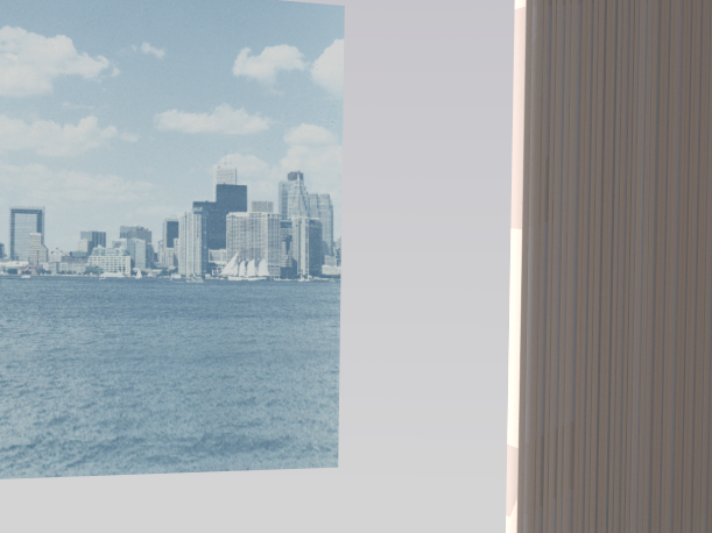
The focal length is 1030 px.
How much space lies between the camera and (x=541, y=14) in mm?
2316

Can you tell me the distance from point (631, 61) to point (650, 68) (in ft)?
0.37

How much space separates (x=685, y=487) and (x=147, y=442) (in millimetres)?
29739

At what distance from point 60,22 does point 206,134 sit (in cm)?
533

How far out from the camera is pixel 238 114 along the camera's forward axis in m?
32.1

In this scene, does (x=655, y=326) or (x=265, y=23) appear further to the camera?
(x=265, y=23)

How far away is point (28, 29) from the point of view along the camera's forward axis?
100 ft

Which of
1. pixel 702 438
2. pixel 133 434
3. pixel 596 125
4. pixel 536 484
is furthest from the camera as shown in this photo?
pixel 133 434

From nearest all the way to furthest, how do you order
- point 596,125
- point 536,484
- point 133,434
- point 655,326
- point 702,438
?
point 536,484 → point 596,125 → point 655,326 → point 702,438 → point 133,434

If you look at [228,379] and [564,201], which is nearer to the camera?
[564,201]

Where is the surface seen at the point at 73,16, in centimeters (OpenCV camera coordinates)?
(-834, -739, 3086)

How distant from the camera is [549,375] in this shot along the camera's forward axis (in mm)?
2342

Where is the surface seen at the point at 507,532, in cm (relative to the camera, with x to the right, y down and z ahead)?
(34, 60, 232)

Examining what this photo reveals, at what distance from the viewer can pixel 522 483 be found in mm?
2274

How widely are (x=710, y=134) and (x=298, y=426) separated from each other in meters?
30.2

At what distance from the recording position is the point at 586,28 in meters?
2.46

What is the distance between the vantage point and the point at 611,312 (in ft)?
8.35

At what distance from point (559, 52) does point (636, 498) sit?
3.77 ft

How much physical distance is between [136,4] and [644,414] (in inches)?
1211

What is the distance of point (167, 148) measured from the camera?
3153 cm

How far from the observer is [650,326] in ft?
8.76

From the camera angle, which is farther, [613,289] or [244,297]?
[244,297]

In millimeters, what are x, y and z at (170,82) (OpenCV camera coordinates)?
(-5623, -5599, 31580)
